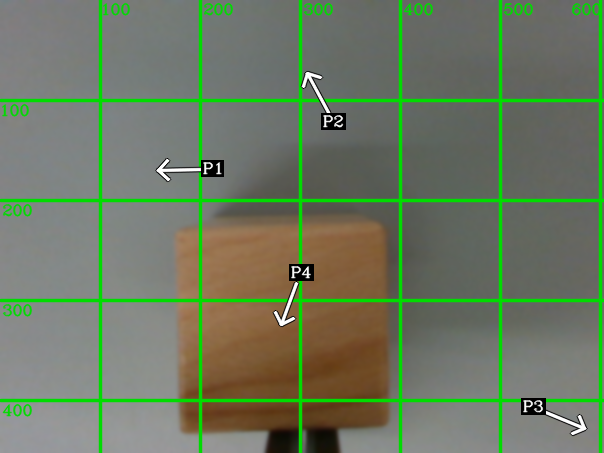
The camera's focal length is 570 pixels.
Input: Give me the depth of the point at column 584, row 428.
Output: It's 165 mm away.
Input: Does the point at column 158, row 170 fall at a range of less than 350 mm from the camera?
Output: yes
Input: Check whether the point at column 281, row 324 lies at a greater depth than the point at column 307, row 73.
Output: no
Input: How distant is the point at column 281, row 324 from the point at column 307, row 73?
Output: About 74 mm apart.
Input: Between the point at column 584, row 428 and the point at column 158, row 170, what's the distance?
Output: They're about 140 mm apart.
